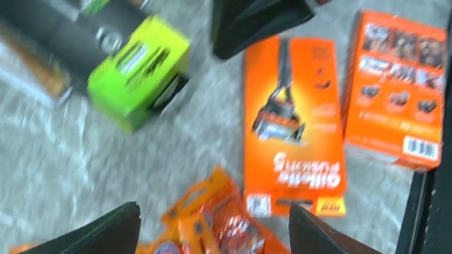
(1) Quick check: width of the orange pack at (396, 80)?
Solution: approx. 10.5 centimetres
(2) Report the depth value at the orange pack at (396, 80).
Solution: approx. 34.6 centimetres
